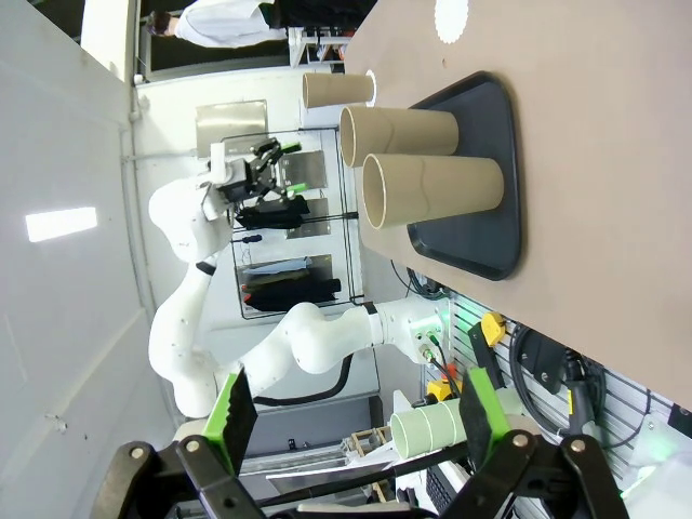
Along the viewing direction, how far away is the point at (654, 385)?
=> It's 9.8in away.
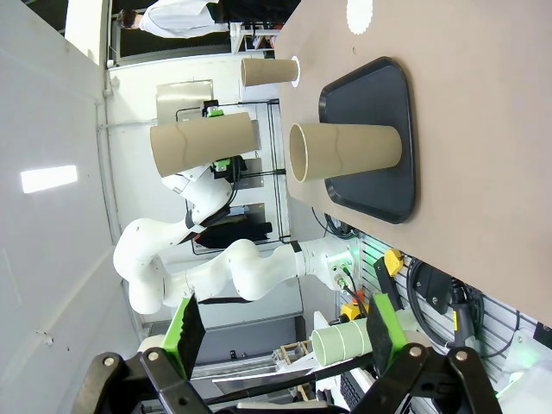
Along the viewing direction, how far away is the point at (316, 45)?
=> It's 27.1in away.
